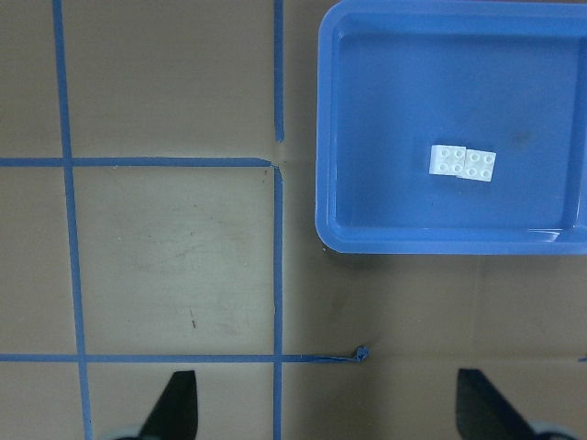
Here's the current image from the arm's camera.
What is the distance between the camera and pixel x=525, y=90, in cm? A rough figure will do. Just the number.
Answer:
48
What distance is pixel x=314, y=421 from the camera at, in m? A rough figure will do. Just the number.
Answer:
0.54
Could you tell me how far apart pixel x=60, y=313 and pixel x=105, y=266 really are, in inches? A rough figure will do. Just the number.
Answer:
3
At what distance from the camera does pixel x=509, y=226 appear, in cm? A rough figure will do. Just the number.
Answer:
50
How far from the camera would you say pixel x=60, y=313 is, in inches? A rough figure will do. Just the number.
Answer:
20
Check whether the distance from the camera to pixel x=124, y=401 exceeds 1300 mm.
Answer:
nope
